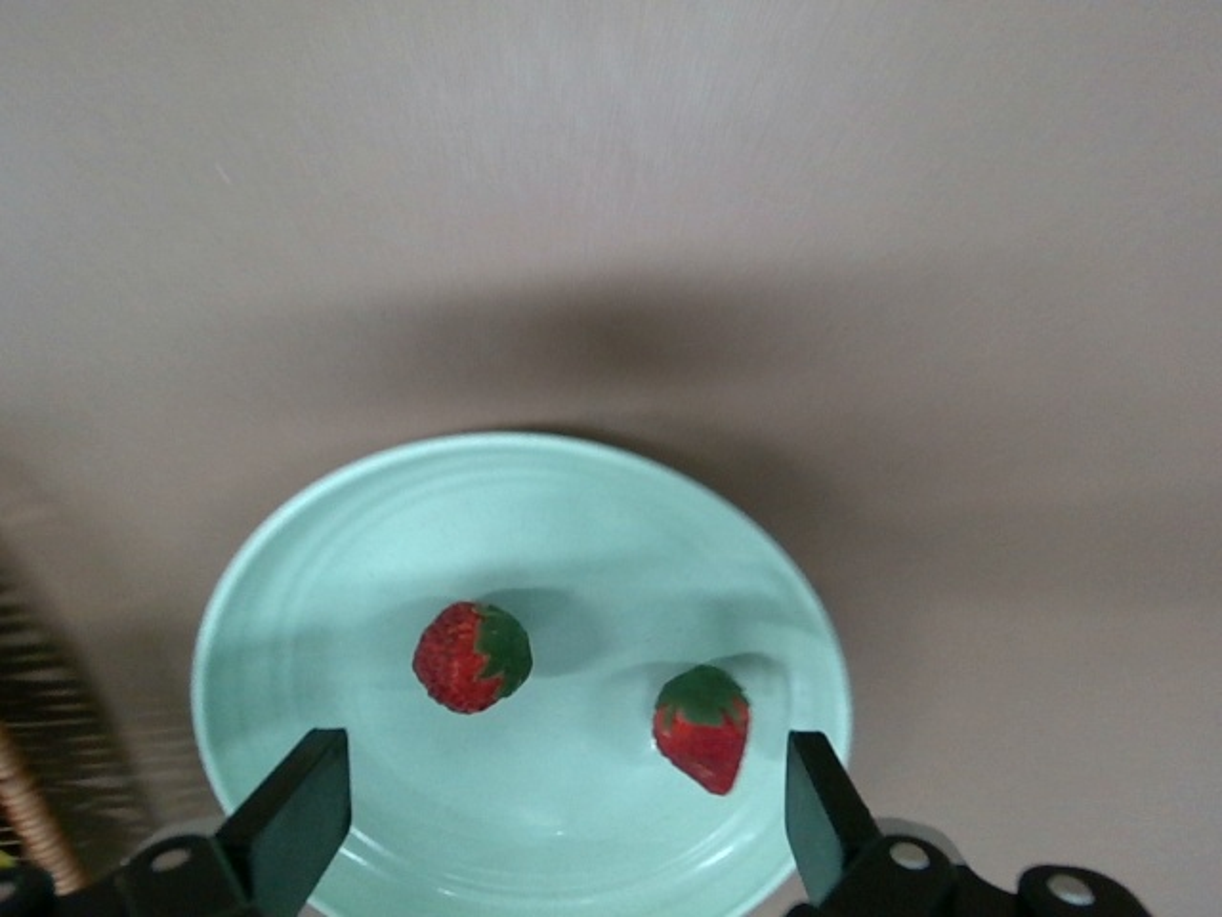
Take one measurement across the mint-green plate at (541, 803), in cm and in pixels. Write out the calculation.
Physical span ≈ 19.1 cm
Edge pixels: (193, 675), (844, 675)
Apparent span = 844 - 193 = 651 px
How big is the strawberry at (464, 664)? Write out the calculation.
Physical span ≈ 3.1 cm
Edge pixels: (433, 696), (511, 618)
Apparent span = √((511 - 433)² + (696 - 618)²) = 110 px
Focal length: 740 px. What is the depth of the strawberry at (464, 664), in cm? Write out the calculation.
Distance = focal length × physical span / apparent span = 740 × 3.1 / 110 = 20.9 cm
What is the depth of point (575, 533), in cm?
22.3
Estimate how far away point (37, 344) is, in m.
0.211
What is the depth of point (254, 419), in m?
0.218
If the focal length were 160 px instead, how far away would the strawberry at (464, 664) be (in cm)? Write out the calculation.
Distance = focal length × physical span / apparent span = 160 × 3.1 / 110 = 4.5 cm
